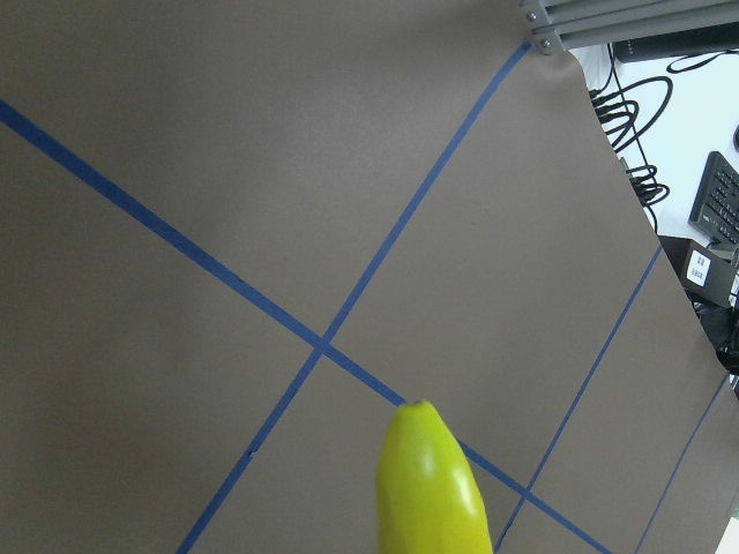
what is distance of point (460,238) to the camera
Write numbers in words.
fifty-three centimetres
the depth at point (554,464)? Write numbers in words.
seventy-one centimetres
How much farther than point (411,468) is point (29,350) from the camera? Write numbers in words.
fifteen centimetres
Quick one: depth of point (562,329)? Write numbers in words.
sixty-six centimetres
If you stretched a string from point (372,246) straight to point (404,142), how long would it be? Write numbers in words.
nine centimetres
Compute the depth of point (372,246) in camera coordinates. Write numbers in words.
forty-seven centimetres
